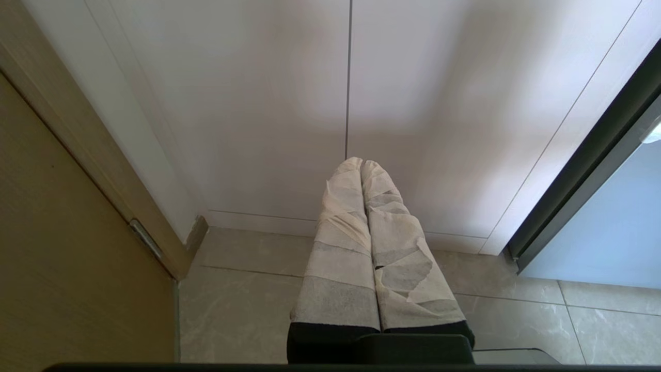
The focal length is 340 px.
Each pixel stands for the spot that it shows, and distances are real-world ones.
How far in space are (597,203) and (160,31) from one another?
1003 mm

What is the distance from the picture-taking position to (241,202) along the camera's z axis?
3.525ft

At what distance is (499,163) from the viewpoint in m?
0.824

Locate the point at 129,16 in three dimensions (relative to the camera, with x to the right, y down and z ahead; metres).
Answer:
(-0.365, -0.320, 0.645)

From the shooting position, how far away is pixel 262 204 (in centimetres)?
107.3

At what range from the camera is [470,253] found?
1137 millimetres

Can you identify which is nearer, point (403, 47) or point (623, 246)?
point (403, 47)

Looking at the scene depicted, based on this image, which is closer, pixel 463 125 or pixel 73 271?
pixel 73 271

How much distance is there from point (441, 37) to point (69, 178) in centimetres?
70.2

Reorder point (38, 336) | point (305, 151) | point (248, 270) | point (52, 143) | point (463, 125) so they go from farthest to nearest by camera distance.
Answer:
point (248, 270)
point (305, 151)
point (463, 125)
point (52, 143)
point (38, 336)

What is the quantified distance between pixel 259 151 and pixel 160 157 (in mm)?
261

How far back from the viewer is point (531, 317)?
101.1 centimetres

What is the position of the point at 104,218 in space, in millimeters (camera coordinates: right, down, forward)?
(-448, 63, 699)

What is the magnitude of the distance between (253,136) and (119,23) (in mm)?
343

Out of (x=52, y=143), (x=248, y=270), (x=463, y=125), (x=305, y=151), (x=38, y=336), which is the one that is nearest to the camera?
(x=38, y=336)

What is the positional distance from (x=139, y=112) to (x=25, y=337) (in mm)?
505

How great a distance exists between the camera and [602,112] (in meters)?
0.692

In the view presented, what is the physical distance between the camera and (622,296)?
1050 mm

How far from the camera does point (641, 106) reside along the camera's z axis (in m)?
0.644

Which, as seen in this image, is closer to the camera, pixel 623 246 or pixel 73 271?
pixel 73 271

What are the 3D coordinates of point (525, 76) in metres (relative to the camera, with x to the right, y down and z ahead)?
(0.382, -0.213, 0.647)

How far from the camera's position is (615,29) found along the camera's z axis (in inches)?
22.39

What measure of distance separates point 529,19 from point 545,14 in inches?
0.94
